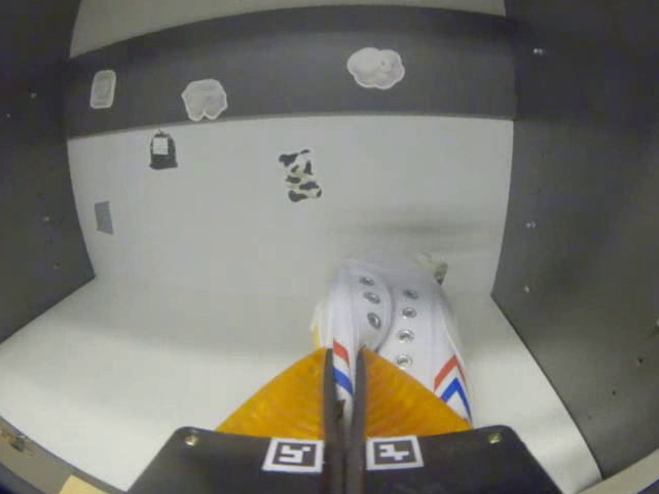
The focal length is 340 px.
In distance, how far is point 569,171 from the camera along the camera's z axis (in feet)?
0.595

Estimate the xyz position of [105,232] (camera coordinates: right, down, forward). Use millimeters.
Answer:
(-281, -11, 344)

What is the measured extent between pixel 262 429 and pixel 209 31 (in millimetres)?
352

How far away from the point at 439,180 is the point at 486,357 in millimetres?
189

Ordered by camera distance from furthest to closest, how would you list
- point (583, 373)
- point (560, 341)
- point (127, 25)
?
point (127, 25)
point (560, 341)
point (583, 373)

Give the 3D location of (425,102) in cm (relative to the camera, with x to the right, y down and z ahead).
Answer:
(8.6, -14.6, 25.9)

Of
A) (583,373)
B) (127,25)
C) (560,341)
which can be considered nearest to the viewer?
(583,373)

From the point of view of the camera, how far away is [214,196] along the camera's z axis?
31.5 centimetres

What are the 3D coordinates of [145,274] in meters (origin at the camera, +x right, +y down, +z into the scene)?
(-0.228, 0.045, 0.364)

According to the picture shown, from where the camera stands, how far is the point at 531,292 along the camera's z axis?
246 mm

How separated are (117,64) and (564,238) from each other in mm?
469

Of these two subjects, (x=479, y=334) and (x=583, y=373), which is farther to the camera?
(x=479, y=334)

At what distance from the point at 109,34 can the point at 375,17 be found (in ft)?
0.995

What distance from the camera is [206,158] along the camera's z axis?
29.9 centimetres

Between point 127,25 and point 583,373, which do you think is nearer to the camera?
point 583,373

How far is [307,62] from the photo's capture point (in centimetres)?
25.2

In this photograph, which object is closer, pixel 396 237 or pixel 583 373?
pixel 583 373

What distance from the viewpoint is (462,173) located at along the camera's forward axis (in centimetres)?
28.4

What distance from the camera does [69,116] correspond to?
280 mm

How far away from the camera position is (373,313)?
6.70 inches

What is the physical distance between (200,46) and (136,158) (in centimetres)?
15.2

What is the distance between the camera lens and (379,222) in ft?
1.023

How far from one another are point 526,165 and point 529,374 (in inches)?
8.04
